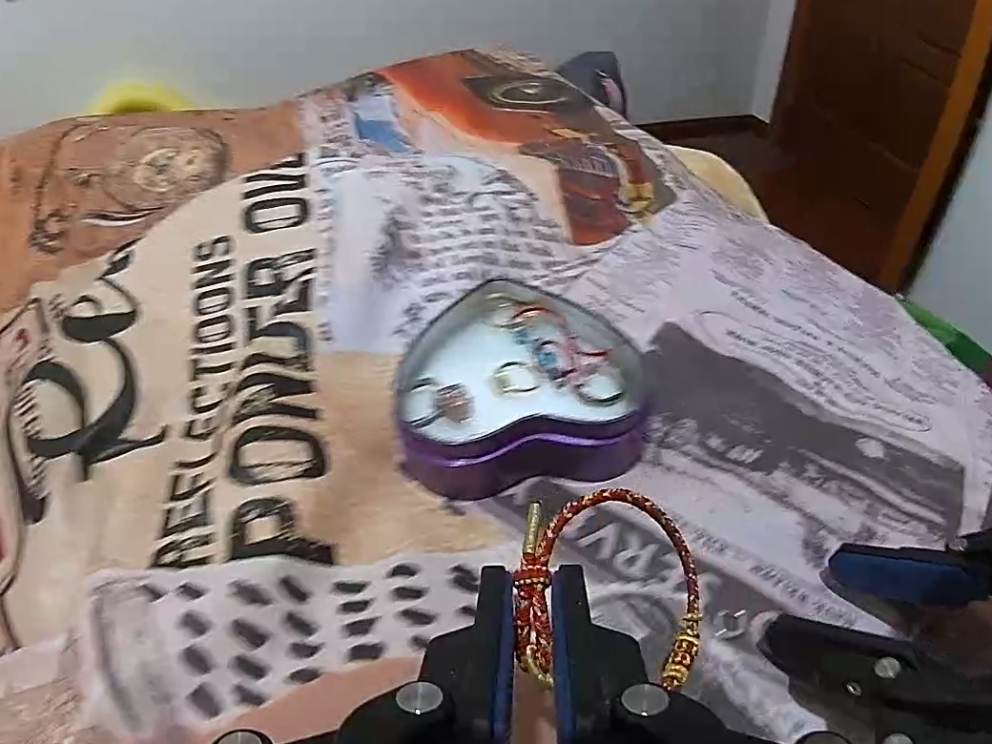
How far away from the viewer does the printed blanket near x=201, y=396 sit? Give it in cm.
About 23.6cm.
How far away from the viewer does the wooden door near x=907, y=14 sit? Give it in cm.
About 116.3cm.
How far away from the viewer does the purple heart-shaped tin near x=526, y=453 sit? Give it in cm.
About 22.1cm.
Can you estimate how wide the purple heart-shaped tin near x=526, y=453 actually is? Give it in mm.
About 100mm.
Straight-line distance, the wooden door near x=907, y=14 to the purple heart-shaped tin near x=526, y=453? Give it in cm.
About 196.3cm.
